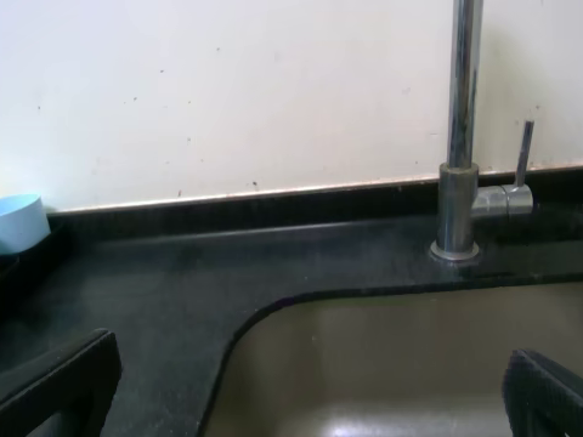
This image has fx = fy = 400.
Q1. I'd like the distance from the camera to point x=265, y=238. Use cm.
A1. 50.0 cm.

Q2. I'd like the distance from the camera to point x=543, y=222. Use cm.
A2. 45.1 cm.

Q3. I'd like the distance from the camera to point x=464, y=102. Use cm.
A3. 34.8 cm.

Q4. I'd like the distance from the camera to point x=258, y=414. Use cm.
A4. 36.1 cm.

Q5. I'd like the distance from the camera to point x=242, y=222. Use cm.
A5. 51.7 cm.

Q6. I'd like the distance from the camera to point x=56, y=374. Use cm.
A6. 7.8 cm.

